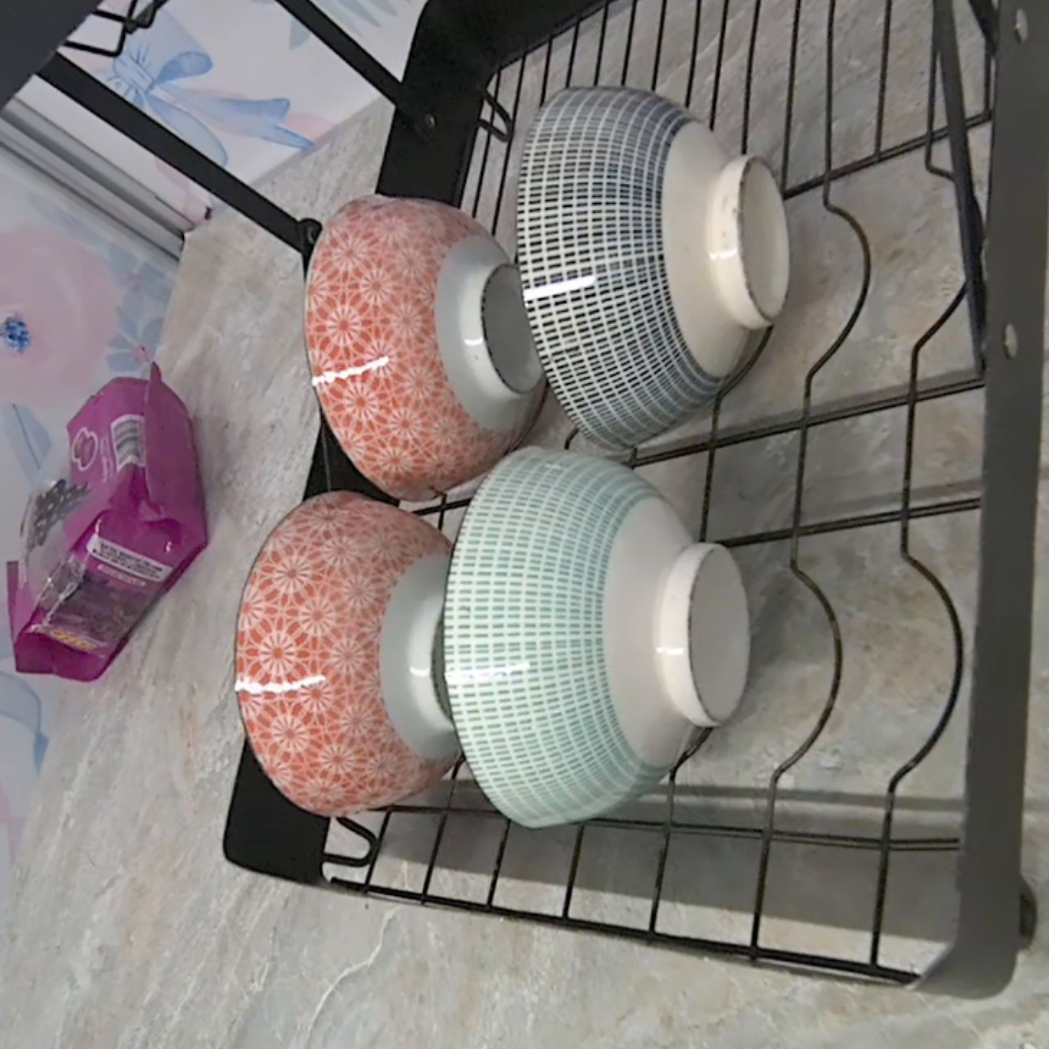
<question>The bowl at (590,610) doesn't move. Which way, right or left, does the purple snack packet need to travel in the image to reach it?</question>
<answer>right</answer>
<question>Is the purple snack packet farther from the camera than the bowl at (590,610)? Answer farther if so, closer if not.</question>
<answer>farther</answer>
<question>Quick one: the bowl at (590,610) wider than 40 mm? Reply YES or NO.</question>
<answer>YES</answer>
